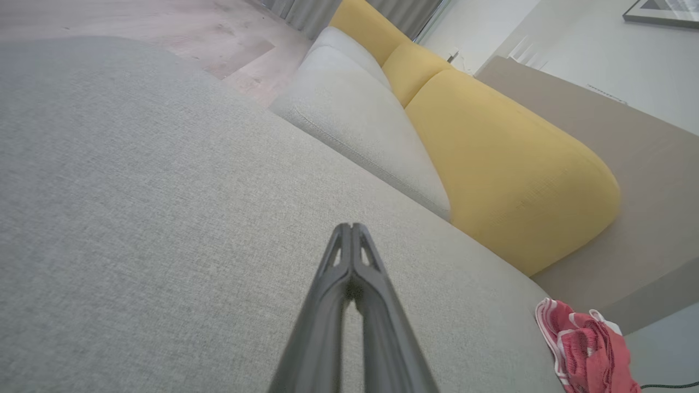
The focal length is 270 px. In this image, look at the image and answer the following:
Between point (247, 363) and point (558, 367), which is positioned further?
point (558, 367)

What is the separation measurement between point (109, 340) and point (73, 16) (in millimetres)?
1324

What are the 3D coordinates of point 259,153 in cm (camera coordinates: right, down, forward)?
(-10.2, -6.2, 30.3)

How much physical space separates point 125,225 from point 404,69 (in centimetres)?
211.1

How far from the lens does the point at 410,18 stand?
3.125 meters

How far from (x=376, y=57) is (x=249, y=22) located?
3.814 feet

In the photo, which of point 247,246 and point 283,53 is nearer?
point 247,246

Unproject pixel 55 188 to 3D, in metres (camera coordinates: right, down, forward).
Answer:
(-0.184, -0.012, 0.158)

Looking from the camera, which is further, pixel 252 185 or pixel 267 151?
pixel 267 151

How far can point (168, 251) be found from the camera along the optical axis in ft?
0.566

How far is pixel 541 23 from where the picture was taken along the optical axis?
5.023ft

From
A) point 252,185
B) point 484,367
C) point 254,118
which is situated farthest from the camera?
point 254,118

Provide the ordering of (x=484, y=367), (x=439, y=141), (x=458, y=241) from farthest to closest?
(x=439, y=141), (x=458, y=241), (x=484, y=367)

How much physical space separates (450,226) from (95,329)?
51.4cm

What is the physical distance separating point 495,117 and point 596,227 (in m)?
0.447

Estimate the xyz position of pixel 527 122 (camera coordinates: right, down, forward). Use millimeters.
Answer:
(536, -258, 789)

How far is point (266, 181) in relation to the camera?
0.274m

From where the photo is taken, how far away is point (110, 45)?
0.999 ft

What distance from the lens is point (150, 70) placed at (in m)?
0.306

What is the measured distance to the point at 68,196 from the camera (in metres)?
0.159

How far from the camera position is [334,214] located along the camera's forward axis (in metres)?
0.302

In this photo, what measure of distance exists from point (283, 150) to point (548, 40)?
2.046 meters

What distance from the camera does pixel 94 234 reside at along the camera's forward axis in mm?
154
